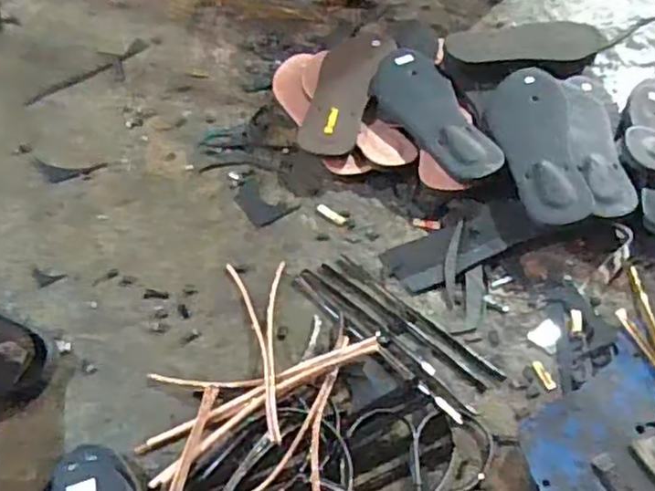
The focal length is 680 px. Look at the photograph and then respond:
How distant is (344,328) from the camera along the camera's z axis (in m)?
0.712

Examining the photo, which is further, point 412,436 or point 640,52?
point 640,52

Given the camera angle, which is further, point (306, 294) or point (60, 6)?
point (60, 6)

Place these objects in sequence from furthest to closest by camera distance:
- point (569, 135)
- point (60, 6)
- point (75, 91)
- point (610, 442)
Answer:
point (60, 6)
point (75, 91)
point (569, 135)
point (610, 442)

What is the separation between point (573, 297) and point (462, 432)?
0.679ft

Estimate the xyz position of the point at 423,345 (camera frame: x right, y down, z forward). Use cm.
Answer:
(10.0, 10.4, 70.5)

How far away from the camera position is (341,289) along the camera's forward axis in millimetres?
746

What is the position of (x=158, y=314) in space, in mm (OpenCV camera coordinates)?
(-177, 72, 721)

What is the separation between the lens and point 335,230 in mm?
807

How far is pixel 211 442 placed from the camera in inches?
24.99

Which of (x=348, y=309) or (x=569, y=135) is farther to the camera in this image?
(x=569, y=135)

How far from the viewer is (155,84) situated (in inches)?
37.94

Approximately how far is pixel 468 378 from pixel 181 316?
304 millimetres

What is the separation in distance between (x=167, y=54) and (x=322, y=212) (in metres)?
0.381

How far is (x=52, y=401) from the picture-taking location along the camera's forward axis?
664mm

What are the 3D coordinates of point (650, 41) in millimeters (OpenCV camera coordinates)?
(481, -304, 1002)

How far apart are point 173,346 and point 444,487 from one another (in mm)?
299

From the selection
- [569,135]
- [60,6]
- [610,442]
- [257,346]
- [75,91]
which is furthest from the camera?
[60,6]

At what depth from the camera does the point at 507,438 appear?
63.5cm

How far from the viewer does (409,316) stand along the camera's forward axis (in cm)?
72.7

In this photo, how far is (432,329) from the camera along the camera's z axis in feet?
2.355

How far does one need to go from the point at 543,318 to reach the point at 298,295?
0.264 metres

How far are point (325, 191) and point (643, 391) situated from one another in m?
0.419
